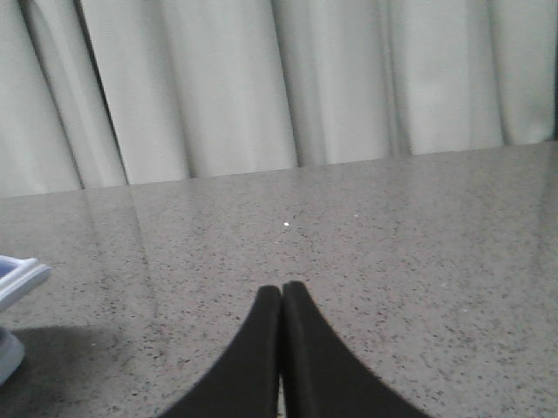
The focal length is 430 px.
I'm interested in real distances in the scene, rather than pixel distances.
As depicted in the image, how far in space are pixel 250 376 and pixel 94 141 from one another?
0.647 meters

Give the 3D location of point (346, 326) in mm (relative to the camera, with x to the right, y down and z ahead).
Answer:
(42, 83, 279)

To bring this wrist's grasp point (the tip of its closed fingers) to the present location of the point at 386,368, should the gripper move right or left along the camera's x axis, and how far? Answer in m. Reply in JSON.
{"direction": "right", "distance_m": 0.058}

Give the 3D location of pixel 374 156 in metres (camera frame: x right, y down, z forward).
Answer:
(0.137, -0.065, 0.633)

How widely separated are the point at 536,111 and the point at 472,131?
0.101 m

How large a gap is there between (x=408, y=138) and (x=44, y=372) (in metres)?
0.532

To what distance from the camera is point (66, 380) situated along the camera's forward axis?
266 millimetres

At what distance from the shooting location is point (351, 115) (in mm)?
612

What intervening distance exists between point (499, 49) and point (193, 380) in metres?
0.565

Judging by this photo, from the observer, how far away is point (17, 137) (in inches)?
25.69

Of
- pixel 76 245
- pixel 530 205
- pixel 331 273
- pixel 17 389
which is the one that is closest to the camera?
pixel 17 389

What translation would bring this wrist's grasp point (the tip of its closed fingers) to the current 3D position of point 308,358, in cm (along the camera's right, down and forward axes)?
(0.4, -0.3, -3.9)

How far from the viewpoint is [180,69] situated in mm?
623

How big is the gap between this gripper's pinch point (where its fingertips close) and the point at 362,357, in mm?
155

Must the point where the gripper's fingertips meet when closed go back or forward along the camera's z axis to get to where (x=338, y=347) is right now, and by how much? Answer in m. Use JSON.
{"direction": "back", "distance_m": 0.035}

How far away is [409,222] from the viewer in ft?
1.361

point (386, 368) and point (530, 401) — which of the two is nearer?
point (530, 401)

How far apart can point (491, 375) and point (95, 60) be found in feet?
2.017

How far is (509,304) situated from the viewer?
281mm

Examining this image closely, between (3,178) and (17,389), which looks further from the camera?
(3,178)

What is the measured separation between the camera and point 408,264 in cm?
34.2

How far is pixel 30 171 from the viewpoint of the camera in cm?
67.2

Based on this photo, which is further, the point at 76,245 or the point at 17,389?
the point at 76,245

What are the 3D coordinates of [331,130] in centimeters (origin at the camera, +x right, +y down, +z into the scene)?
(7.2, -10.2, 62.3)

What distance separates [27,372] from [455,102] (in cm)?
56.7

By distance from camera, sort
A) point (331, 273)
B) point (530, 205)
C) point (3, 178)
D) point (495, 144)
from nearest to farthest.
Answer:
point (331, 273)
point (530, 205)
point (495, 144)
point (3, 178)

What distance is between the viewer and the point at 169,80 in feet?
2.040
